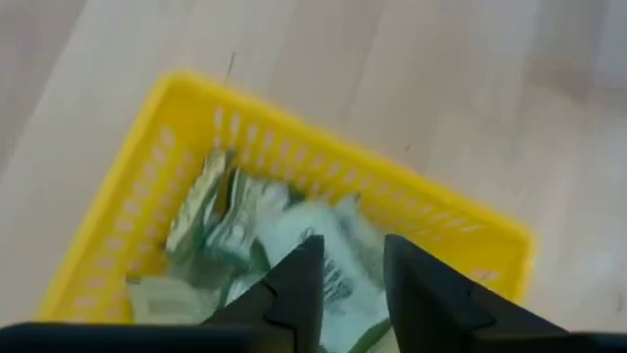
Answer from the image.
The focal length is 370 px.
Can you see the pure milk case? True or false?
False
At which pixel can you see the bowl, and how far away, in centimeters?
There isn't a bowl in this view.
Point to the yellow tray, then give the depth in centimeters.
column 431, row 212, 15.1 cm
